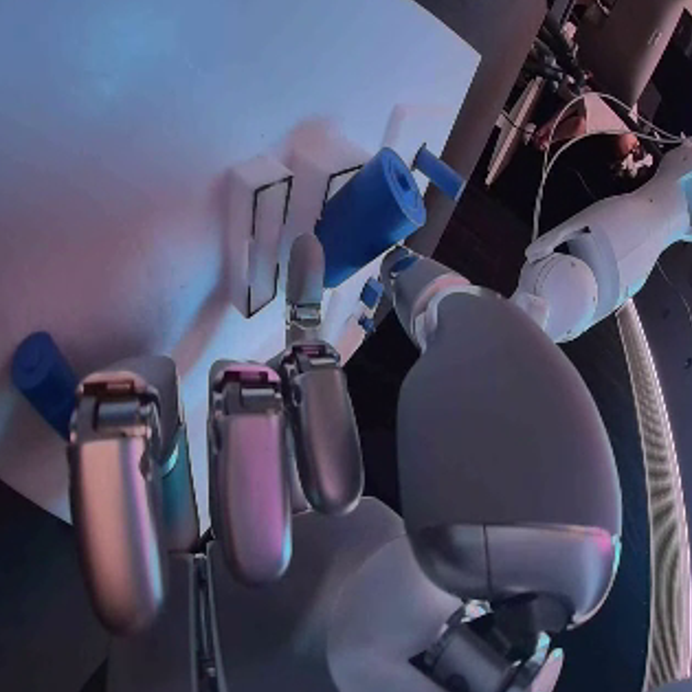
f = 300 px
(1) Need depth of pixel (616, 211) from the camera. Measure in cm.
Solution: Roughly 26.6 cm from the viewpoint.
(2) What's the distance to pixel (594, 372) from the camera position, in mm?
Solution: The depth is 1629 mm.
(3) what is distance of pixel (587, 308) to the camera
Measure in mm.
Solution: Pixel (587, 308) sits about 260 mm away.
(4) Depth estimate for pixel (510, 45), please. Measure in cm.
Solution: 30.0 cm or so.
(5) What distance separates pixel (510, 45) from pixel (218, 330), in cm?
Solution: About 48.4 cm.
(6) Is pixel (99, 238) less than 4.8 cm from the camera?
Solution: no
